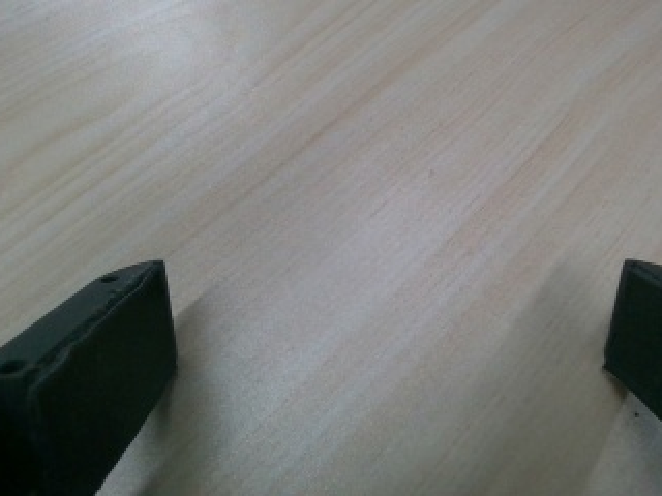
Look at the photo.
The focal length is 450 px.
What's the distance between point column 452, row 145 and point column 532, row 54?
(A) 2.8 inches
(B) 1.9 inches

B

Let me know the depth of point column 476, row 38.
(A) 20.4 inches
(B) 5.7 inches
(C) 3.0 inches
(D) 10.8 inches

B

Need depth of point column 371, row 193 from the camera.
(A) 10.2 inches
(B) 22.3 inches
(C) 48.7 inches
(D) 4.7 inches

D

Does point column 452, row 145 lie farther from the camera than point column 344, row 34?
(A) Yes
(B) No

B

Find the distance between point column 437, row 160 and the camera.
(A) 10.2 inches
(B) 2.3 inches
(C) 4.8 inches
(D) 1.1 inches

C

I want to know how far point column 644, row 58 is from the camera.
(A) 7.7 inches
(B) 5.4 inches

B

